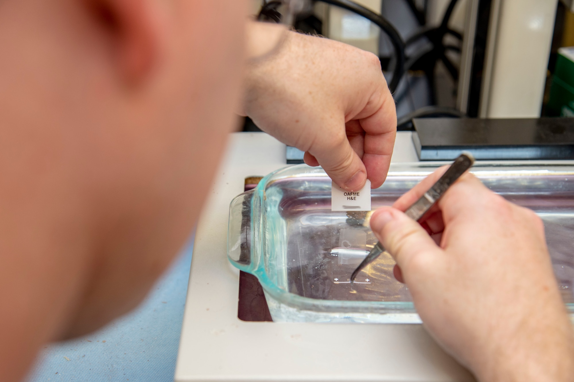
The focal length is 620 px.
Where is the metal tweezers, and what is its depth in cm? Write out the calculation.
Pixel: (424, 202)
Edge pixels: (351, 284), (470, 154)
Span in pixels = √((470 − 351)² + (284 − 154)²) = 176 px
Real span ≈ 10.5 cm
Depth = focal length × real span / span in pixels = 620 × 10.5 / 176 = 37.0 cm
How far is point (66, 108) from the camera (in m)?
0.205
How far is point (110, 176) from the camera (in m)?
0.214
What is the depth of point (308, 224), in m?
0.480
